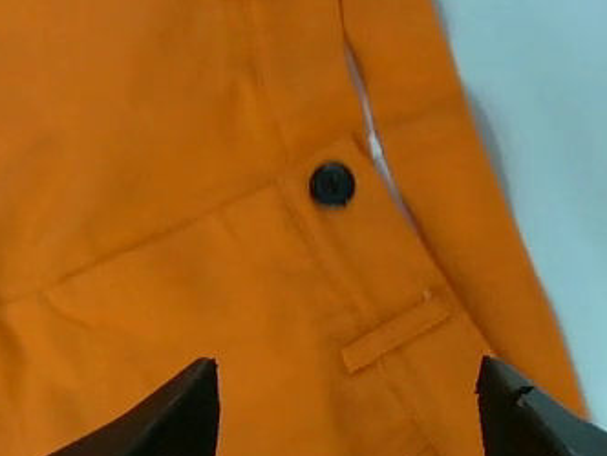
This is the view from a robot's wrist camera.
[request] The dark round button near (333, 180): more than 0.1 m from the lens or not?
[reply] yes
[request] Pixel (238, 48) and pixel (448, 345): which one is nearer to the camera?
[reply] pixel (448, 345)
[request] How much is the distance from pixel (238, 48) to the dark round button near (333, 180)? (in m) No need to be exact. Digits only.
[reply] 0.08
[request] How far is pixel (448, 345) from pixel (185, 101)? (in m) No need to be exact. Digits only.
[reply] 0.17
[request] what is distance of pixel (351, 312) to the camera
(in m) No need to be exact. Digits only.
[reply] 0.31
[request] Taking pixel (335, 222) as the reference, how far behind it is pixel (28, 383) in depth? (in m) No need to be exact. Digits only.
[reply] 0.05
